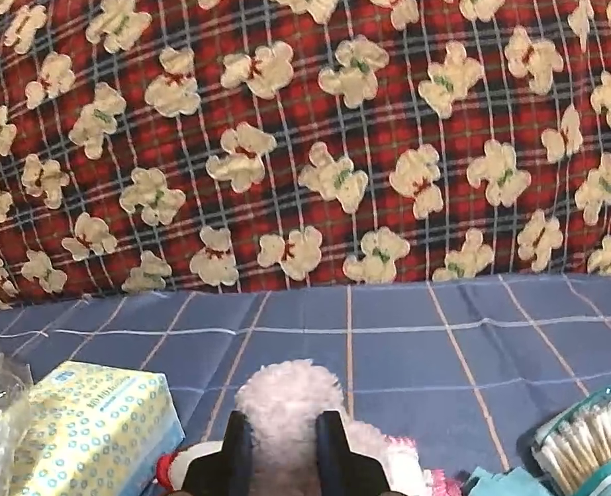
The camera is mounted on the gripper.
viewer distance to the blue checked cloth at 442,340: 12.7 in
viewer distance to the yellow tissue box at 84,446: 6.0 in
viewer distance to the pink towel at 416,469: 5.6 in
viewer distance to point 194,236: 17.7 in
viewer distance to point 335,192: 17.1 in
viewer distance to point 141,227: 17.4 in
